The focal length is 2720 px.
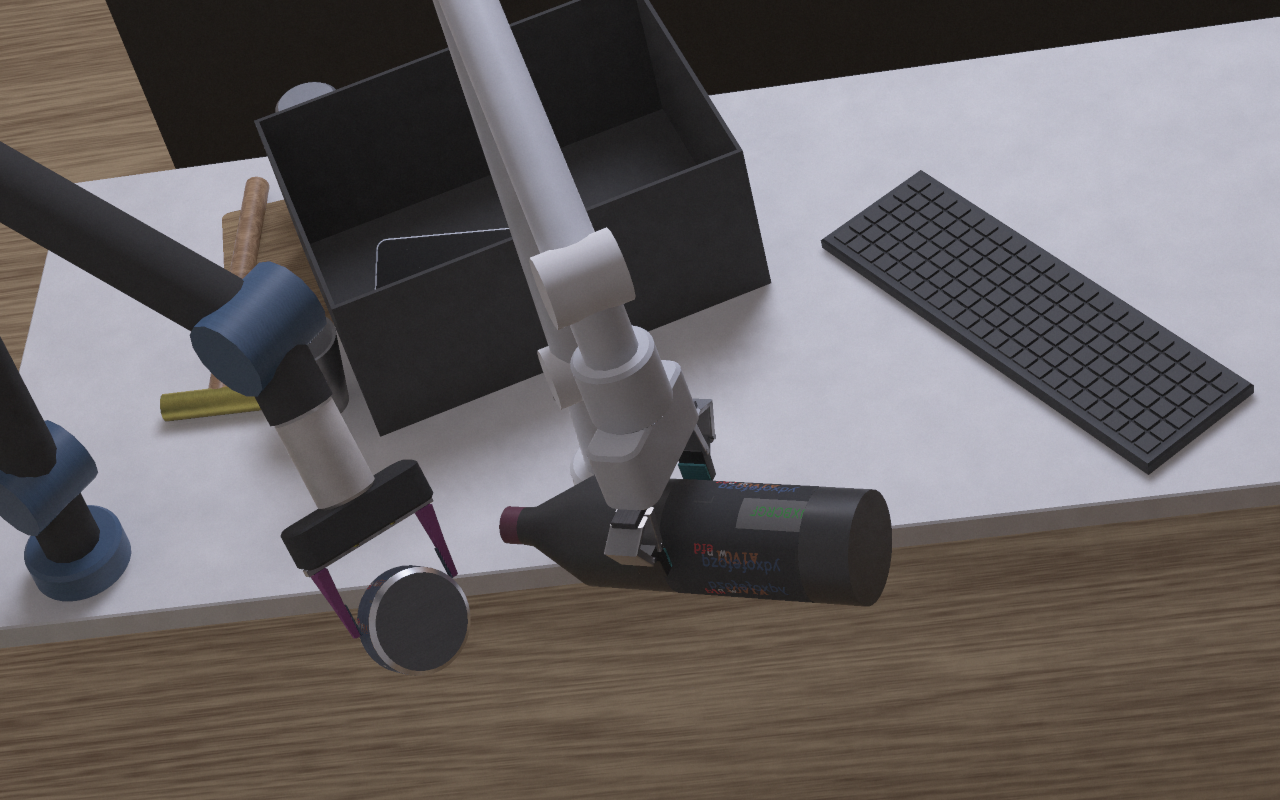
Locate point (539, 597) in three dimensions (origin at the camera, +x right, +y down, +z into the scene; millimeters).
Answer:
(-125, 247, 3402)

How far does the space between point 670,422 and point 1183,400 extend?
572 millimetres

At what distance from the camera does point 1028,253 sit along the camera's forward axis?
254.1 cm

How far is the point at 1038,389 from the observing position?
7.960ft

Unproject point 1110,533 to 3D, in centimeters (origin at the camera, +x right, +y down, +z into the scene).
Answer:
(57.0, 16.2, 329.9)

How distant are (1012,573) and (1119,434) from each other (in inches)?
36.76

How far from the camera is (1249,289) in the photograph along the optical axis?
247.9cm

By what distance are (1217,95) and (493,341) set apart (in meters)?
0.754

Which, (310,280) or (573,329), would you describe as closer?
(573,329)

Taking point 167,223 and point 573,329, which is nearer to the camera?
point 573,329

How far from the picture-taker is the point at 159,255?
6.774 ft

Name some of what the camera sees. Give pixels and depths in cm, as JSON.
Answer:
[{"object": "bottle", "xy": [726, 540], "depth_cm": 204.2}, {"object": "keyboard", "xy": [1039, 321], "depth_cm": 247.8}]

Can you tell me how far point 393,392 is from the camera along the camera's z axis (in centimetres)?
253.0

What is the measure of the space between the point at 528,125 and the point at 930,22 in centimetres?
128.2

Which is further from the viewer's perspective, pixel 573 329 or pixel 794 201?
pixel 794 201

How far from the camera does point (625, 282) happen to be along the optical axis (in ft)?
6.314

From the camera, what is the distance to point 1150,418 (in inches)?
93.40

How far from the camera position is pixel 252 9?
3166 mm
